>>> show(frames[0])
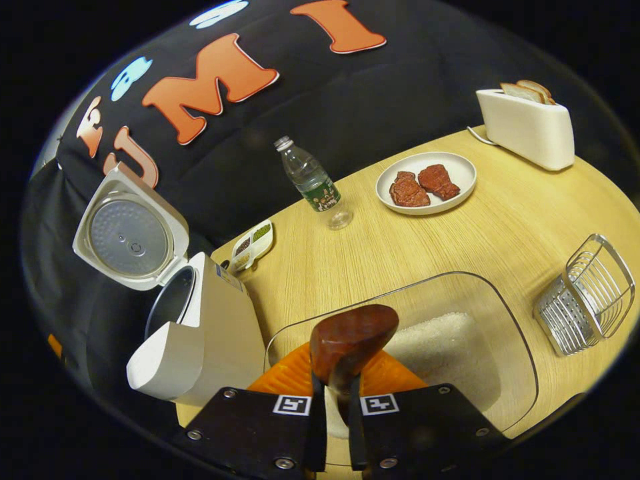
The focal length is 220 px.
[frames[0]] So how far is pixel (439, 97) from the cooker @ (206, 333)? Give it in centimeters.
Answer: Approximately 76.2 cm
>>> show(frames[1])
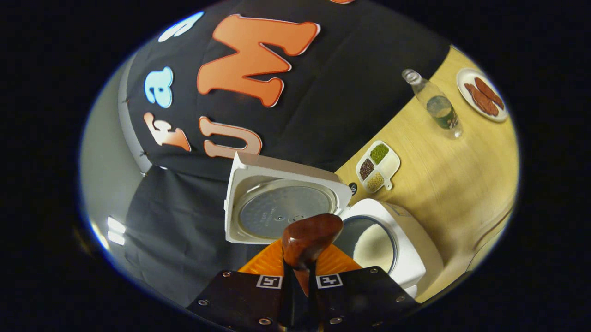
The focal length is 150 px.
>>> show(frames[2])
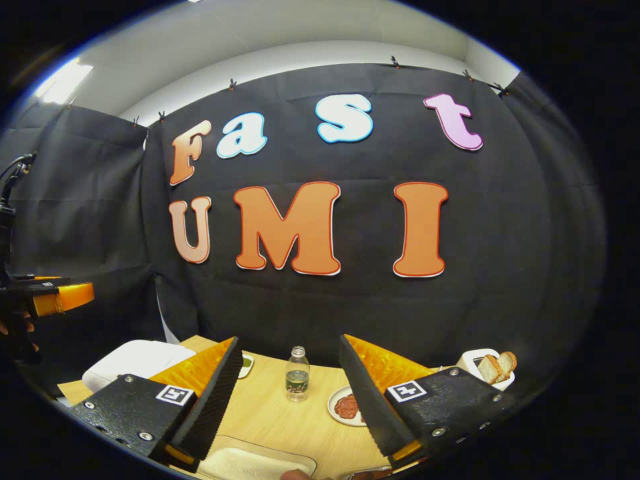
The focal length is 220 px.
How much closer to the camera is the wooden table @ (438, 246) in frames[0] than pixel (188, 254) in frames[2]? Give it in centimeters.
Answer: 48.5 cm
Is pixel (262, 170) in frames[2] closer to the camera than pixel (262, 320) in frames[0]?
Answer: No
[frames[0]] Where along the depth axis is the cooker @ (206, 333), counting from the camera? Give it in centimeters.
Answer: Approximately 19.1 cm
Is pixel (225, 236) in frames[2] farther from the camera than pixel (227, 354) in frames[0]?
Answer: Yes
